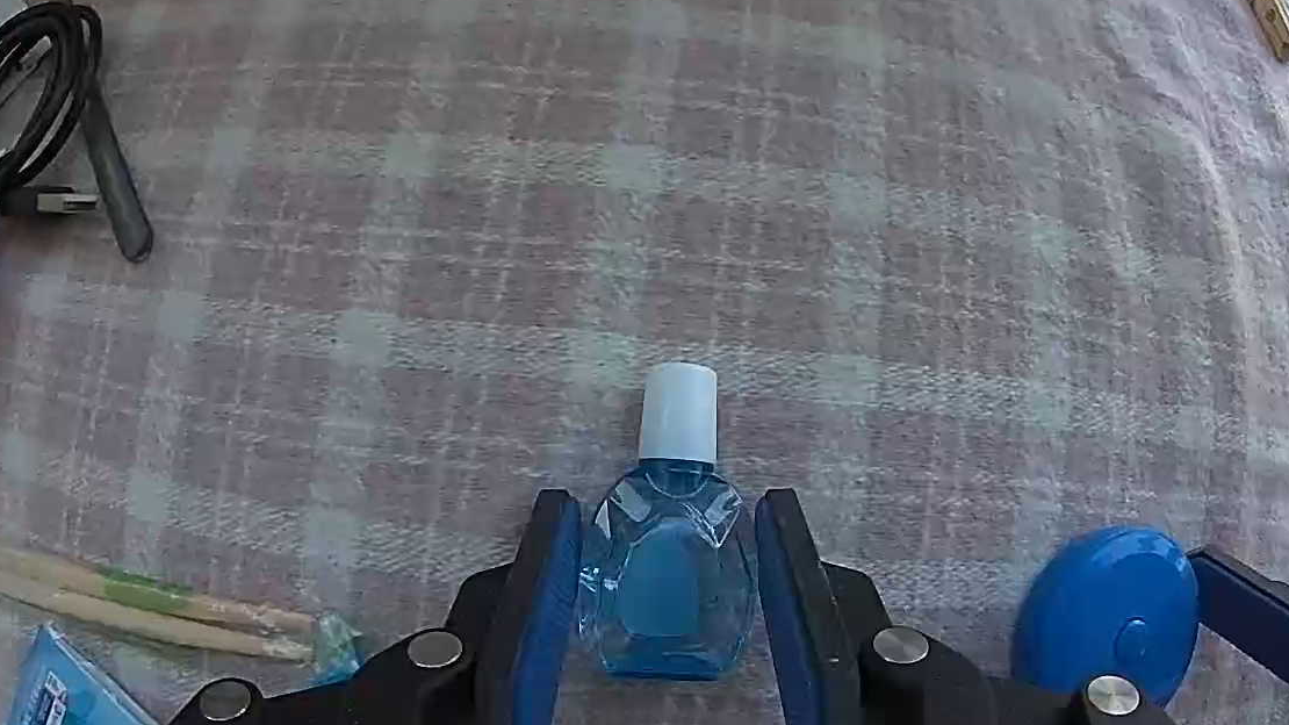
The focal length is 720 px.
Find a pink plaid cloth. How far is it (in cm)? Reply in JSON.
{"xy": [798, 142], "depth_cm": 14.7}
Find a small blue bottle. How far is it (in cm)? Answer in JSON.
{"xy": [670, 583], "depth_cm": 10.5}
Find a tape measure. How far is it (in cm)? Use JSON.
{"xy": [1108, 630], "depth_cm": 11.5}
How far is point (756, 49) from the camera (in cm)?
15.2
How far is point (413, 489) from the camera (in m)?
0.123
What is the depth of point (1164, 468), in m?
0.138
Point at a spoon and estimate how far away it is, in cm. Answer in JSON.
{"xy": [112, 169], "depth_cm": 12.7}
